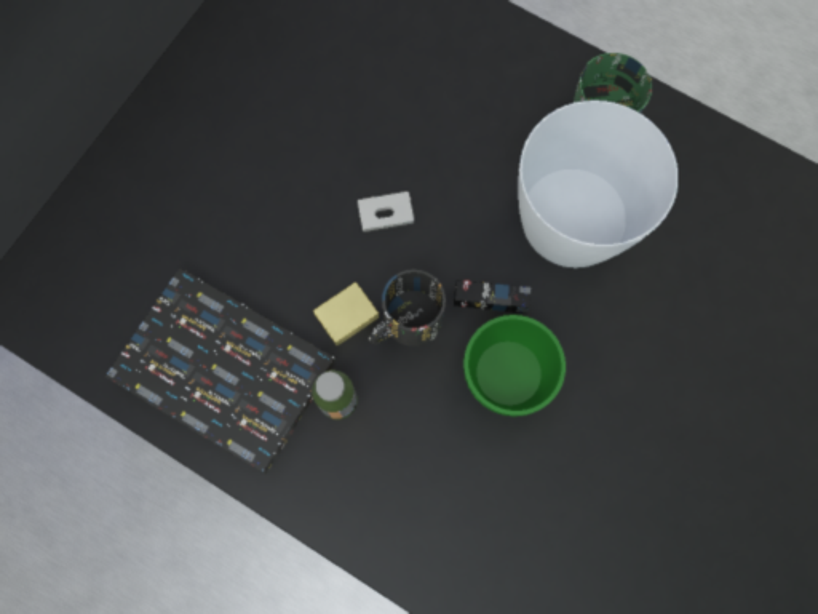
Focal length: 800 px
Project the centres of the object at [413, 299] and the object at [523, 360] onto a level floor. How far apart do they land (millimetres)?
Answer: roughly 136 mm
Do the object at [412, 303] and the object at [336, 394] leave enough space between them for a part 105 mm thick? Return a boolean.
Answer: false
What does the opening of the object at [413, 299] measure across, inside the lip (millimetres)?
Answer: roughly 67 mm
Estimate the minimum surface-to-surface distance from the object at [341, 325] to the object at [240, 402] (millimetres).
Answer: roughly 17 mm
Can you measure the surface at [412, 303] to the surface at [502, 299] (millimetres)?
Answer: roughly 111 mm
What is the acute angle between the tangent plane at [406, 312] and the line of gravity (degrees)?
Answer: roughly 90°
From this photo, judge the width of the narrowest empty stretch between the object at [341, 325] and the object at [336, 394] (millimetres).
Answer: roughly 45 mm
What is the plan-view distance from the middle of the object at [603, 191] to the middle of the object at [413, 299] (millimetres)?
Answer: roughly 246 mm
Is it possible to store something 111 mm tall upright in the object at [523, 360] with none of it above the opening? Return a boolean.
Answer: false
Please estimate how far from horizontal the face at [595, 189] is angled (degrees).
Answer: roughly 0°
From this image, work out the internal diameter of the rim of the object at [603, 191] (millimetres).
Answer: roughly 173 mm
